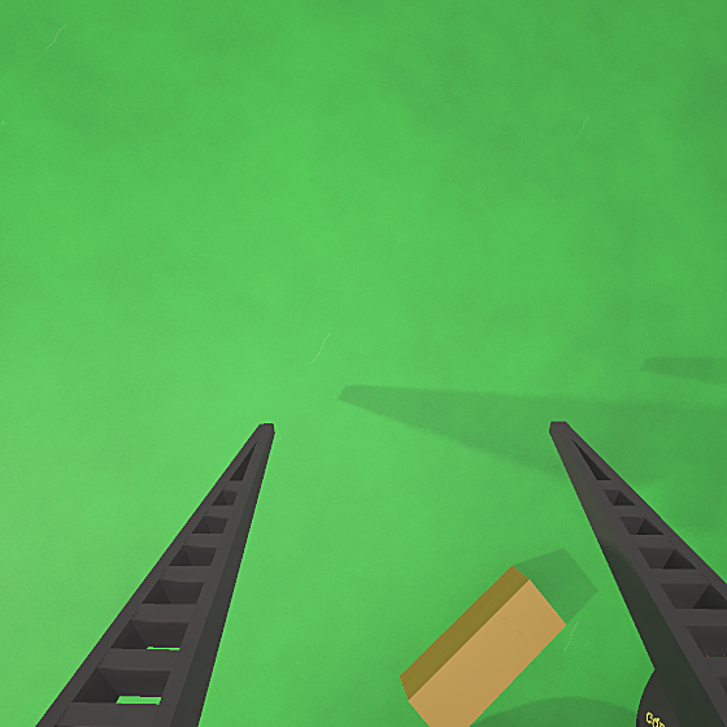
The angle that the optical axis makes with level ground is 80 degrees.
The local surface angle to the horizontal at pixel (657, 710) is 88 degrees.
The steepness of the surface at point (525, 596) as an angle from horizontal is 1 degree.
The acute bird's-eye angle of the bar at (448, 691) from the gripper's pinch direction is 39 degrees.
